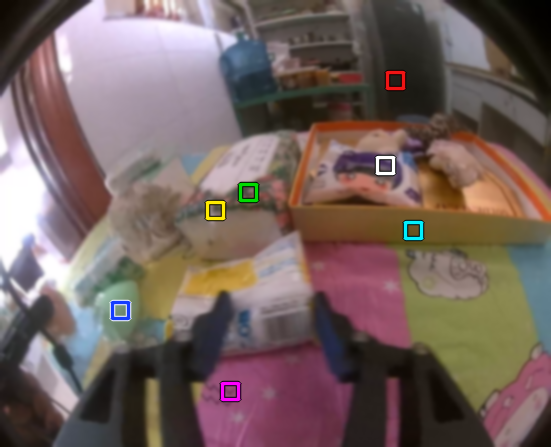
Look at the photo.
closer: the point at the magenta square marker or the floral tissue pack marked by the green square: The point at the magenta square marker
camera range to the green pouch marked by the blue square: 13.0 centimeters
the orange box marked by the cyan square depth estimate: 12.9 centimeters
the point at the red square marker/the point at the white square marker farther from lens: The point at the red square marker
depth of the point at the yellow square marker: 13.9 centimeters
